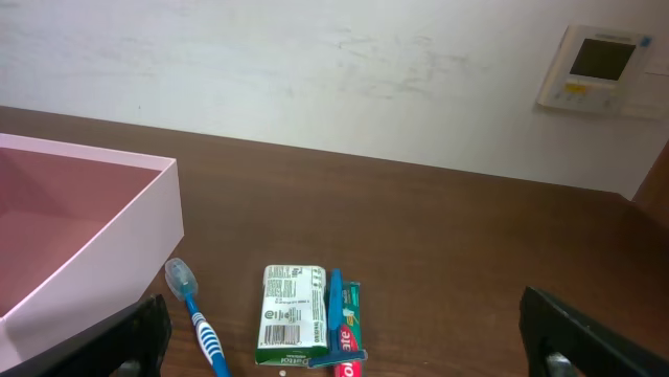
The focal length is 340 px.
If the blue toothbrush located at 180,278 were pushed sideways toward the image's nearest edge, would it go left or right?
left
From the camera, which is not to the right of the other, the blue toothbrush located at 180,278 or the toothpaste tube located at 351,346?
the blue toothbrush
